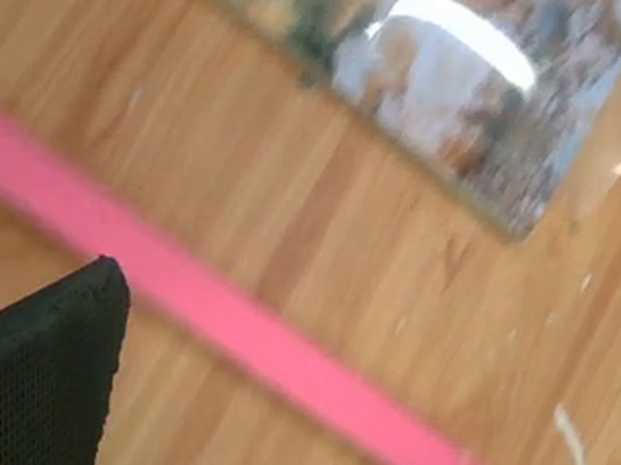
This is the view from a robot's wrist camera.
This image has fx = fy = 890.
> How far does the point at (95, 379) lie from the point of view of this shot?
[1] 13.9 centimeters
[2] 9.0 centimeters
[1] 13.9 centimeters
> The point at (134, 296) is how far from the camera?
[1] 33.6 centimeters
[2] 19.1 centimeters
[1] 33.6 centimeters
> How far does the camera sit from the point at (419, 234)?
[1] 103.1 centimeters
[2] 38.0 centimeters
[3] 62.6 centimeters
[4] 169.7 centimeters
[2] 38.0 centimeters
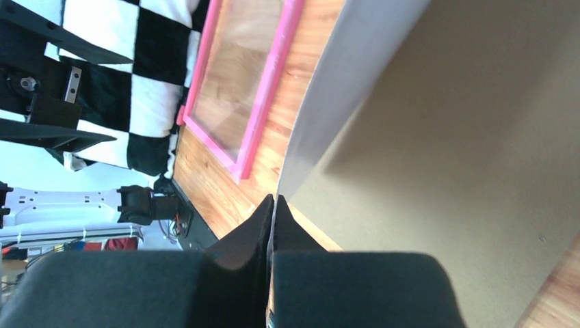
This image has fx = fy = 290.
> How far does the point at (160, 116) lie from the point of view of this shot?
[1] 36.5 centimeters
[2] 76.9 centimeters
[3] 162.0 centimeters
[2] 76.9 centimeters
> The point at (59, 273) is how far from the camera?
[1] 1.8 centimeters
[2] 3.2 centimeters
[2] 3.2 centimeters
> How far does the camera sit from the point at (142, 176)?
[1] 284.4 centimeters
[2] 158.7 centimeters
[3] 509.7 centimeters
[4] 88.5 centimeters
[4] 88.5 centimeters
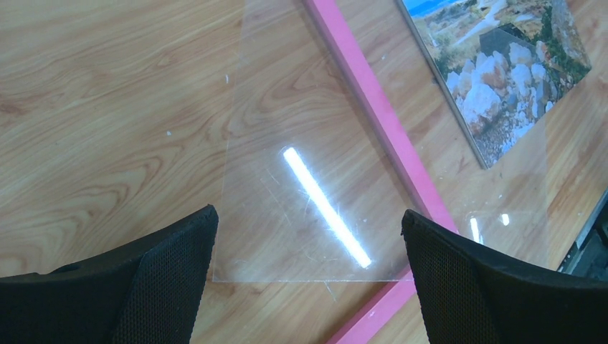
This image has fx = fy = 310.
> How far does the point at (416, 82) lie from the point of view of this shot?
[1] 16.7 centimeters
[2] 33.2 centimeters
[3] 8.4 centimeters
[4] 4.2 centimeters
[2] 33.2 centimeters
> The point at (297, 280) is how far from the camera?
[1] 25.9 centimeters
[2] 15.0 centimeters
[1] 25.9 centimeters
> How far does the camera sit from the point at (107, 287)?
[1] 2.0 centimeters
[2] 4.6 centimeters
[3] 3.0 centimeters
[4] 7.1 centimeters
[4] 7.1 centimeters
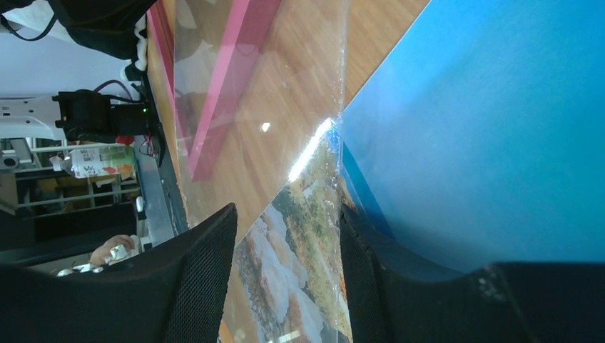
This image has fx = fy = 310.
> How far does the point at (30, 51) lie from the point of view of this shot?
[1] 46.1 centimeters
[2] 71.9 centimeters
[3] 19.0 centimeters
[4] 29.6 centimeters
[2] 71.9 centimeters
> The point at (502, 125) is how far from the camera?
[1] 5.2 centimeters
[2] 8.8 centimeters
[2] 8.8 centimeters
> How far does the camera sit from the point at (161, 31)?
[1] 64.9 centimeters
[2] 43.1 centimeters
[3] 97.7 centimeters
[2] 43.1 centimeters
